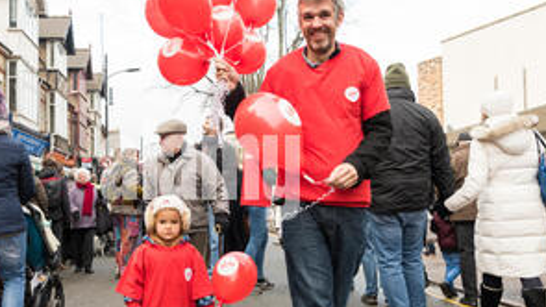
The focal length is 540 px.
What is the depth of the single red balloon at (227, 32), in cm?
304.7
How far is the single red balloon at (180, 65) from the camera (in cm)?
319.1
